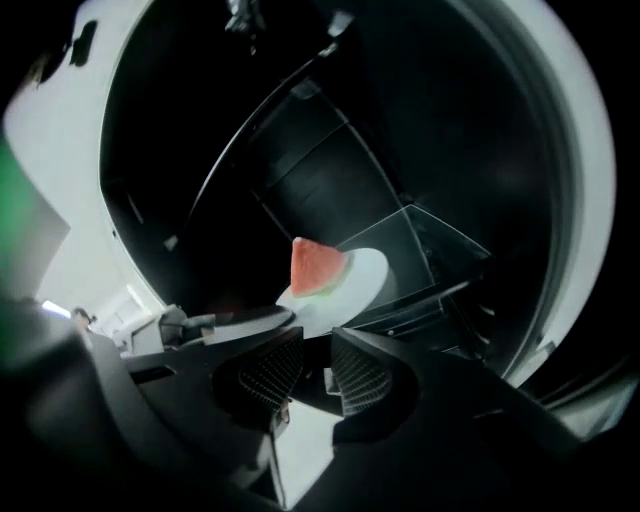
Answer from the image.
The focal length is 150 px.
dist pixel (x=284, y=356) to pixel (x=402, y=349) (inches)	2.6
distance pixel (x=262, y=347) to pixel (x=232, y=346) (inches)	0.6
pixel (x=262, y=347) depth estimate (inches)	2.6
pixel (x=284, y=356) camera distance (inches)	3.1
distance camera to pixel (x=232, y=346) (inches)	2.5
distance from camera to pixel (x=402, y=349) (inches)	2.4
